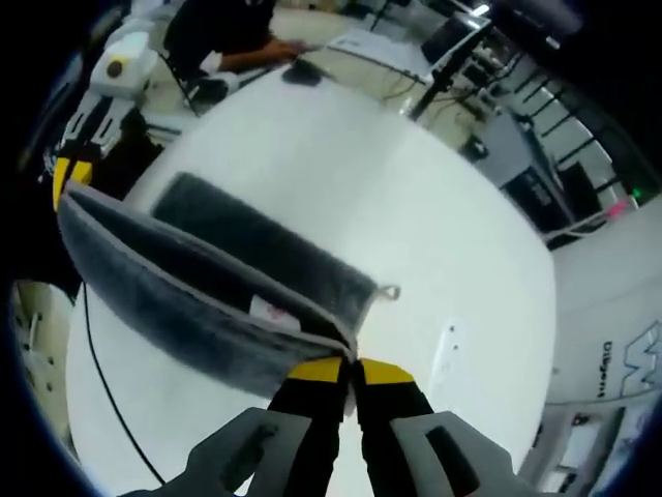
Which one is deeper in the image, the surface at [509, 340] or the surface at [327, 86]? surface at [327, 86]
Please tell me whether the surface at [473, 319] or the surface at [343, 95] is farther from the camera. surface at [343, 95]
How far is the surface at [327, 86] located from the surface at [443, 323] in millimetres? 580
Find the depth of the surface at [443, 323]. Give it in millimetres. 315
